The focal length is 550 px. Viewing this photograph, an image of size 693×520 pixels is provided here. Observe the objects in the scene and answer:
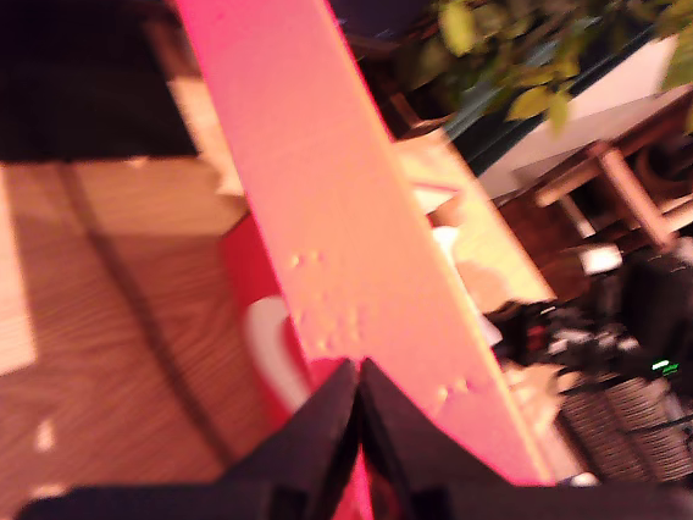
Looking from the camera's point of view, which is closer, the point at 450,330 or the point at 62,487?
the point at 450,330

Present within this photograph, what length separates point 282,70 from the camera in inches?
5.88

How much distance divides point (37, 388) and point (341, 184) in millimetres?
270

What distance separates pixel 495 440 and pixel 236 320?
33.0 cm

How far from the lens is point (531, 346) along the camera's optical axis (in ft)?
1.597

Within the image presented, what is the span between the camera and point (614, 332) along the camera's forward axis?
1.631 feet

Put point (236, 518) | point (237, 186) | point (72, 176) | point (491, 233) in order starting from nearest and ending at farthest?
point (236, 518) < point (72, 176) < point (237, 186) < point (491, 233)

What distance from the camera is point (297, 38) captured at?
0.489 ft

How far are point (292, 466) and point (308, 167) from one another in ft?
0.269

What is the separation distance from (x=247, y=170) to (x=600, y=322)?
0.442 m

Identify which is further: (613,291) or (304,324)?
(613,291)

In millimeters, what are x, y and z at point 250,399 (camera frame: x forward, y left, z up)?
(405, 70, -103)

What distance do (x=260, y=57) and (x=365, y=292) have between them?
71 mm

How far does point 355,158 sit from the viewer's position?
141 mm

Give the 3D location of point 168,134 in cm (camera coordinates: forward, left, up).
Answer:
(47.3, 15.2, 10.7)

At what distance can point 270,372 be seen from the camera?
1.274ft

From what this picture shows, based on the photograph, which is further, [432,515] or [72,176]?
[72,176]

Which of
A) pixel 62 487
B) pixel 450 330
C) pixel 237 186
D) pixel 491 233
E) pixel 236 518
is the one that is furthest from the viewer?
pixel 491 233

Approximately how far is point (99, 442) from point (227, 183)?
247 mm

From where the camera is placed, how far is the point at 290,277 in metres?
0.142

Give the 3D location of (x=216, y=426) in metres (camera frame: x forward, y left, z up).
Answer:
(0.379, 0.089, -0.114)

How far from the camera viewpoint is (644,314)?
49.0cm

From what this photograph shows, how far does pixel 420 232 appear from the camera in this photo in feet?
0.442
